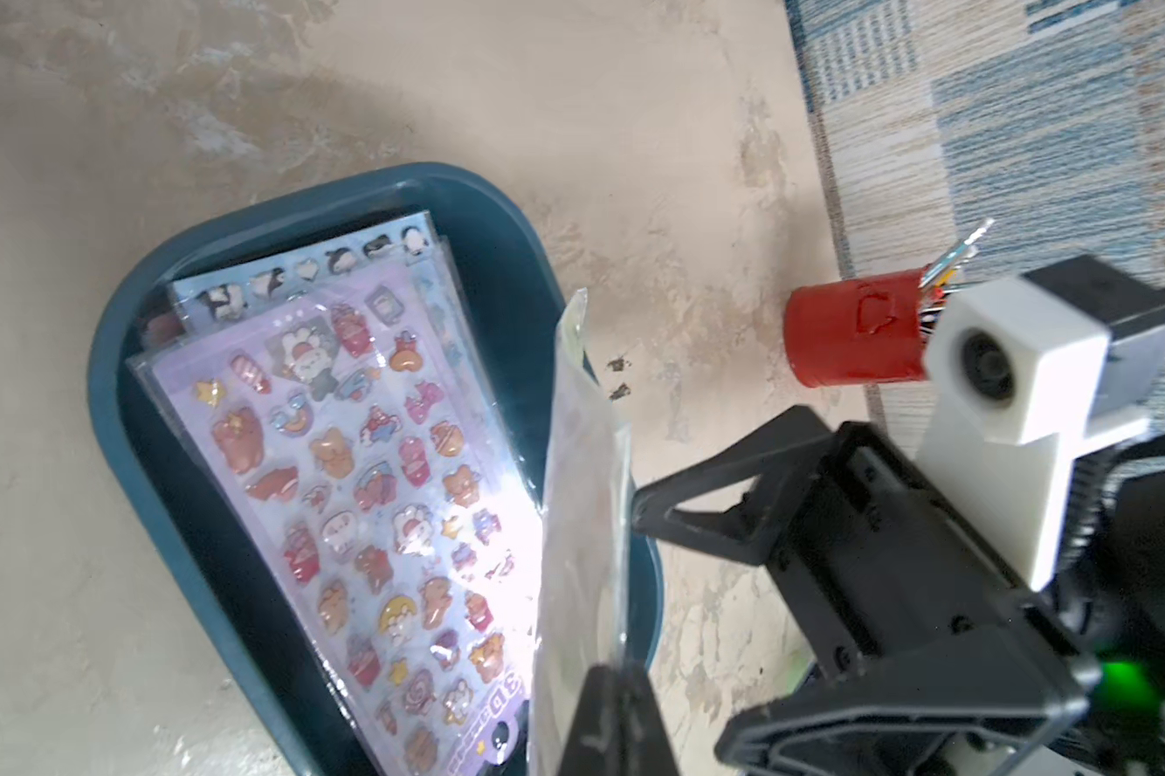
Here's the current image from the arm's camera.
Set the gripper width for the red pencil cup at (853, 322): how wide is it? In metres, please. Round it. 0.11
